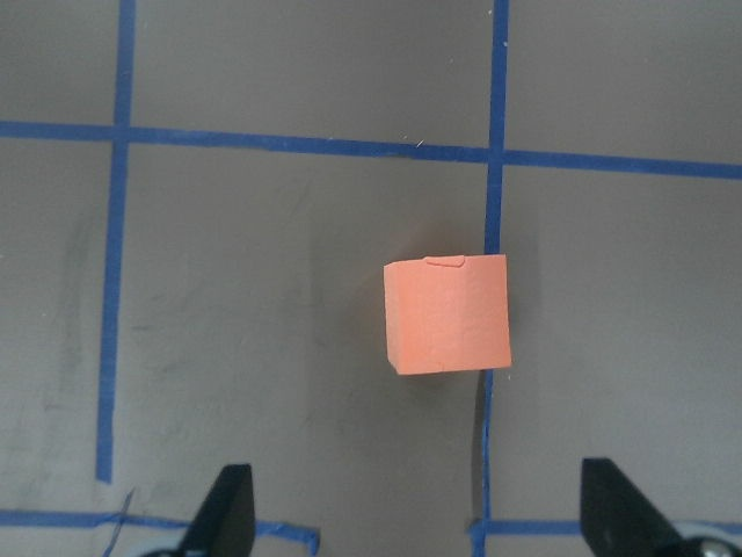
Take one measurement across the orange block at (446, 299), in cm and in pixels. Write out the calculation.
True size ≈ 6.0 cm
Edges: (444, 257), (450, 370)
Apparent size = √((450 - 444)² + (370 - 257)²) = 113 px
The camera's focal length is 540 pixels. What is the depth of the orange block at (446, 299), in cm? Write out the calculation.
Depth = focal length × true size / apparent size = 540 × 6.0 / 113 = 28.7 cm
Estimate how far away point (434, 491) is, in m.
0.344
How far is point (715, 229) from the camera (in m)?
0.353
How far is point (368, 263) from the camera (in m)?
0.339
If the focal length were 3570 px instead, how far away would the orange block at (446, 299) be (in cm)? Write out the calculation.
Depth = focal length × true size / apparent size = 3570 × 6.0 / 113 = 189.6 cm
